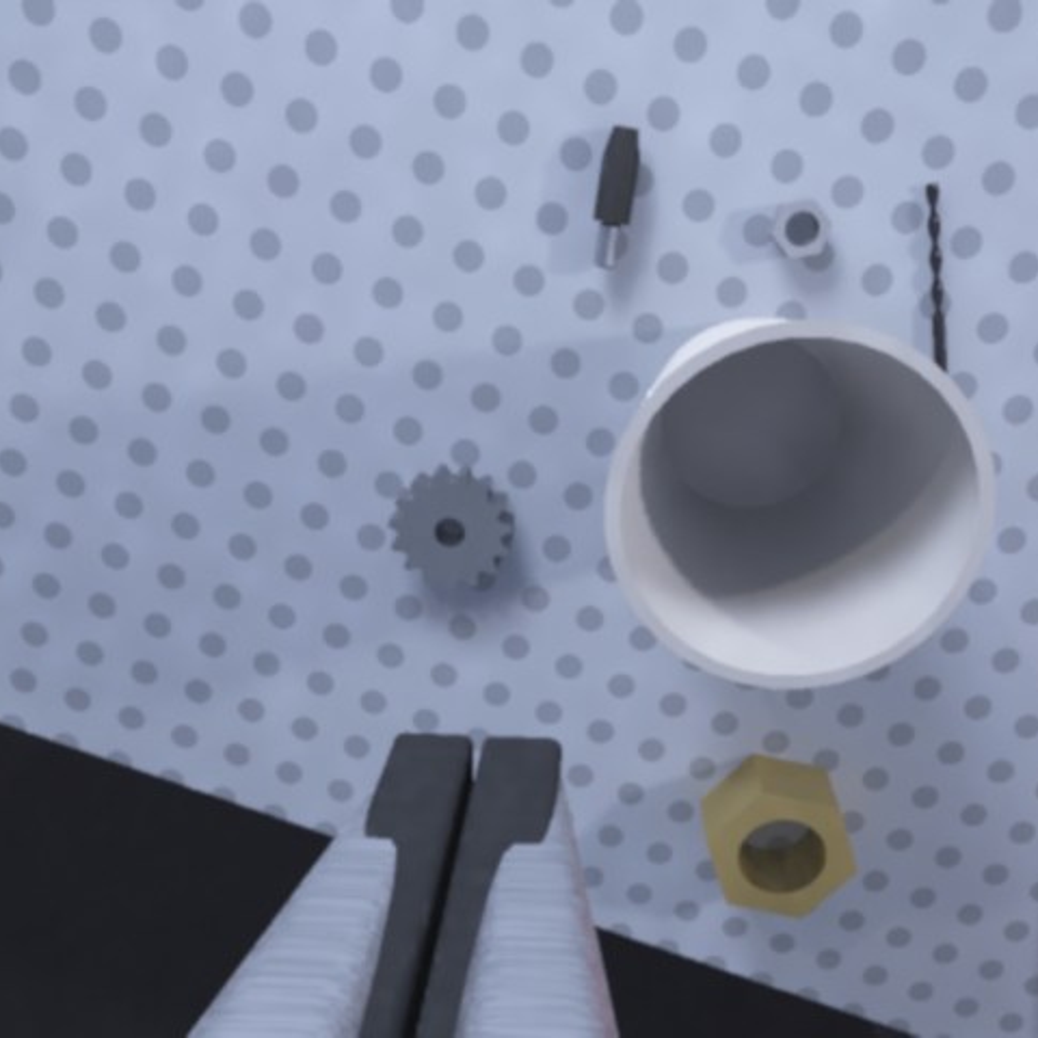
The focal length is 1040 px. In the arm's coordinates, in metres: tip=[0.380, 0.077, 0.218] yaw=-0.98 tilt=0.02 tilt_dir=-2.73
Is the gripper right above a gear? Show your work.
Gear: at (461, 507)
Going straight down, the gripper lands at: (567, 384)
Offset right in the image ≈ -0.027 m
Offset up in the image ≈ -0.033 m
Image right, in the arm's axes = (cos(yaw), sin(yaw)) = (cos(-0.98), sin(-0.98)) = (0.557, -0.830)
Image up, in the arm's axes = (-sin(yaw), cos(yaw)) = (0.830, 0.557)
Move = offset right × image right + offset up × image up = -0.027 × (0.557, -0.830) + (-0.033) × (0.830, 0.557) = (-0.042, 0.004) m
Target = tip + move = (0.380, 0.077) + (-0.042, 0.004) = (0.338, 0.081) m
Length of the move = √((-0.042)² + 0.004²) = 0.042 m
Lined up (within 0.02 m)? 0.042 ≥ 0.02, so no
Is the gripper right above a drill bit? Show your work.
Drill bit: at (937, 284)
Going straight down, the gripper lands at: (567, 384)
Offset right in the image ≈ 0.091 m
Offset up in the image ≈ 0.028 m
Image right, in the arm's axes = (cos(yaw), sin(yaw)) = (cos(-0.98), sin(-0.98)) = (0.557, -0.830)
Image up, in the arm's axes = (-sin(yaw), cos(yaw)) = (0.830, 0.557)
Move = offset right × image right + offset up × image up = 0.091 × (0.557, -0.830) + 0.028 × (0.830, 0.557) = (0.074, -0.060) m
Target = tip + move = (0.380, 0.077) + (0.074, -0.060) = (0.454, 0.017) m
Length of the move = √(0.074² + (-0.060)²) = 0.095 m
Lined up (within 0.02 m)? 0.095 ≥ 0.02, so no
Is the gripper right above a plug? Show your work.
Plug: at (615, 191)
Going straight down, the gripper lands at: (567, 384)
Offset right in the image ≈ 0.011 m
Offset up in the image ≈ 0.048 m
Image right, in the arm's axes = (cos(yaw), sin(yaw)) = (cos(-0.98), sin(-0.98)) = (0.557, -0.830)
Image up, in the arm's axes = (-sin(yaw), cos(yaw)) = (0.830, 0.557)
Move = offset right × image right + offset up × image up = 0.011 × (0.557, -0.830) + 0.048 × (0.830, 0.557) = (0.046, 0.018) m
Target = tip + move = (0.380, 0.077) + (0.046, 0.018) = (0.426, 0.095) m
Length of the move = √(0.046² + 0.018²) = 0.049 m
Lined up (within 0.02 m)? 0.049 ≥ 0.02, so no
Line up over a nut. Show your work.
Nut: at (818, 232)
Going straight down, the gripper lands at: (567, 384)
Offset right in the image ≈ 0.060 m
Offset up in the image ≈ 0.041 m
Image right, in the arm's axes = (cos(yaw), sin(yaw)) = (cos(-0.98), sin(-0.98)) = (0.557, -0.830)
Image up, in the arm's axes = (-sin(yaw), cos(yaw)) = (0.830, 0.557)
Move = offset right × image right + offset up × image up = 0.060 × (0.557, -0.830) + 0.041 × (0.830, 0.557) = (0.067, -0.027) m
Target = tip + move = (0.380, 0.077) + (0.067, -0.027) = (0.447, 0.050) m
Length of the move = √(0.067² + (-0.027)²) = 0.072 m
Lined up already (within 0.02 m)? 0.072 ≥ 0.02, so no
